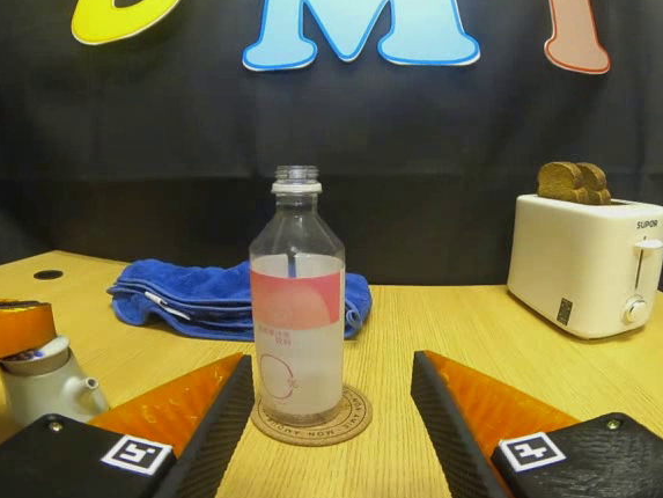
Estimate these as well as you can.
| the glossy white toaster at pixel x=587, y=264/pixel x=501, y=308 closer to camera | The glossy white toaster at pixel x=587, y=264 |
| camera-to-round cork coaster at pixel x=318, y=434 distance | 8.6 inches |
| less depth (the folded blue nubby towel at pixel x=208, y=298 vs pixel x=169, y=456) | Pixel x=169, y=456 |
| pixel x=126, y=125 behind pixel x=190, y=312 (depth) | 5.8 inches |
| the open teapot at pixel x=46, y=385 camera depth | 6.2 inches |
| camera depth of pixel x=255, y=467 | 7.4 inches |
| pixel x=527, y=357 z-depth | 12.3 inches |
